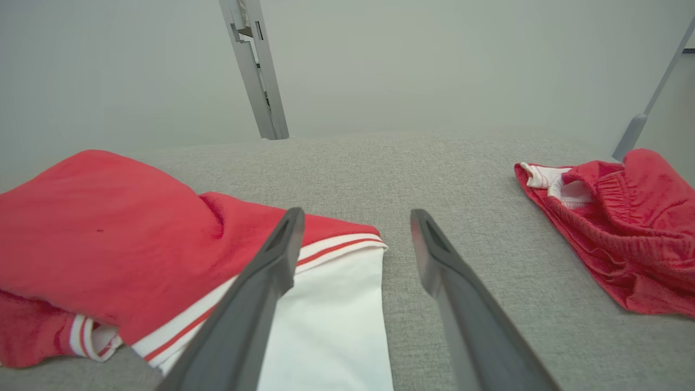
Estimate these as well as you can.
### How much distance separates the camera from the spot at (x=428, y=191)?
260 mm

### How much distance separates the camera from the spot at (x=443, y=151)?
328 mm

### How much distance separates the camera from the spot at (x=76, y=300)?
153 mm

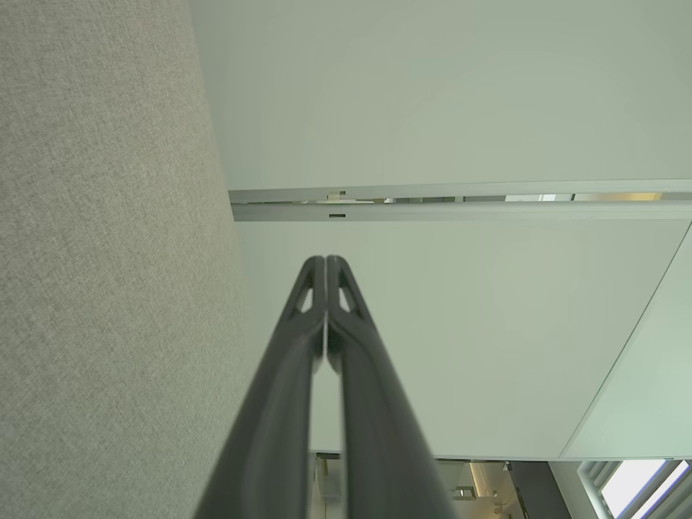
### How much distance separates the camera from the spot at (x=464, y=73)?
595 mm

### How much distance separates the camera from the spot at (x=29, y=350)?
150 mm

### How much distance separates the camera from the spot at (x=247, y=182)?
714 mm

